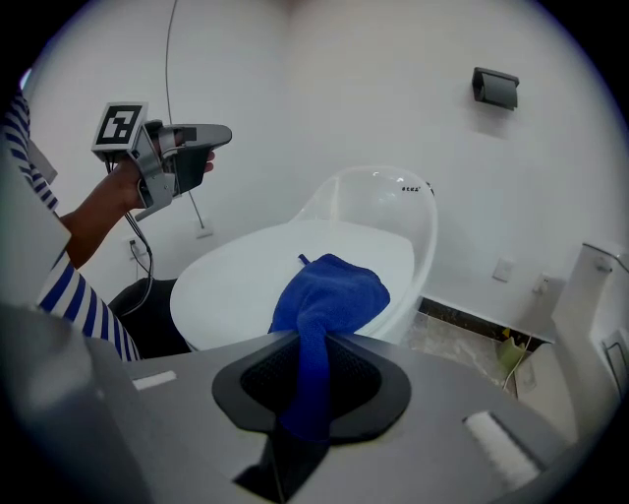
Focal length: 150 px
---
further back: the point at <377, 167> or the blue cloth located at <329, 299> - The point at <377, 167>.
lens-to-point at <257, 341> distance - 8 centimeters.
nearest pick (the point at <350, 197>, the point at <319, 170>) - The point at <350, 197>.
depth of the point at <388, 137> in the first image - 51 centimeters.
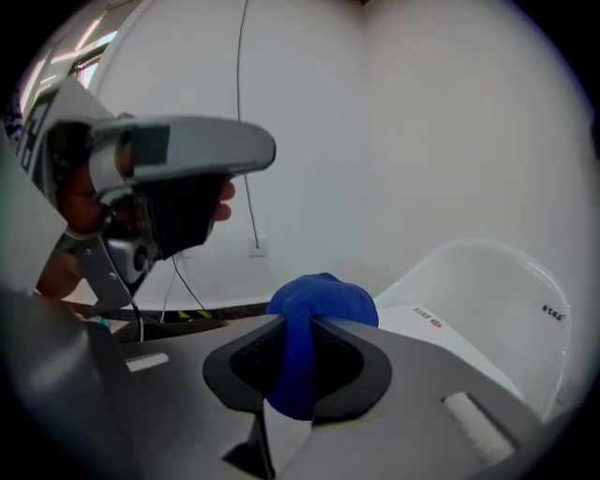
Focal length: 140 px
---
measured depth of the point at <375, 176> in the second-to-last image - 39 centimeters.
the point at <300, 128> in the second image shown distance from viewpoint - 53 centimeters.
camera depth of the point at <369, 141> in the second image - 64 centimeters.
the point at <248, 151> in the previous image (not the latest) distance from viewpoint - 69 centimeters.
